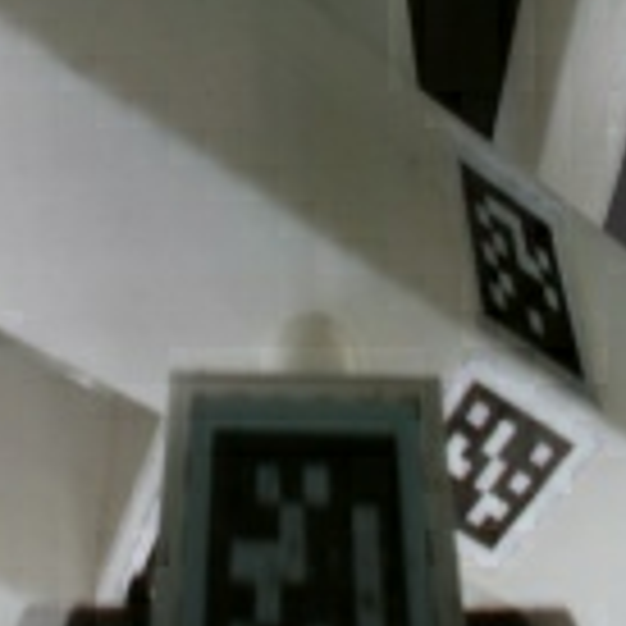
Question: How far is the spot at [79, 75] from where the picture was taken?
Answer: 8.3 centimeters.

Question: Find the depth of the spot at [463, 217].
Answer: 11.7 centimeters.

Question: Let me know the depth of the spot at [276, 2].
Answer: 11.0 centimeters.

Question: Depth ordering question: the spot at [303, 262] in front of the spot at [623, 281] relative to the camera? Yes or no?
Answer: Yes.

